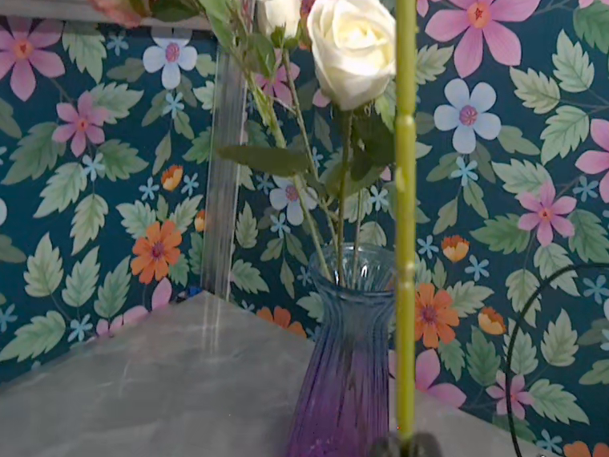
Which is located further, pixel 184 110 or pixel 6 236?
pixel 184 110

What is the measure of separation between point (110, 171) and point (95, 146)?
0.136 feet

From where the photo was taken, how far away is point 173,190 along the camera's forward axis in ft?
2.766

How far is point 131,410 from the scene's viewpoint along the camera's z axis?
0.668 meters

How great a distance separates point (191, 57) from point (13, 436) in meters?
0.465

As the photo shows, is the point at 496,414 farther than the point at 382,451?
Yes

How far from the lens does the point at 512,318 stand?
687 mm

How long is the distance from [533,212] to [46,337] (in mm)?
614

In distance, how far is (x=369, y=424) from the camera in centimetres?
53.2

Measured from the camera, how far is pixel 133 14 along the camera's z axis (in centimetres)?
51.1

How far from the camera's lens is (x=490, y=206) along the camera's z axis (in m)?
0.667

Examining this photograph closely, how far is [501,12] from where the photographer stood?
592 millimetres

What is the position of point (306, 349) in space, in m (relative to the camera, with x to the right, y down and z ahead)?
(0.011, 0.153, 0.787)

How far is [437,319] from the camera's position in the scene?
75.2 centimetres

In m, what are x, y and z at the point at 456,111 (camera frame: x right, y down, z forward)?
(0.197, -0.141, 0.660)

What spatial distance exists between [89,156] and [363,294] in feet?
1.380

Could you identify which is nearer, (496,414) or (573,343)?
(573,343)
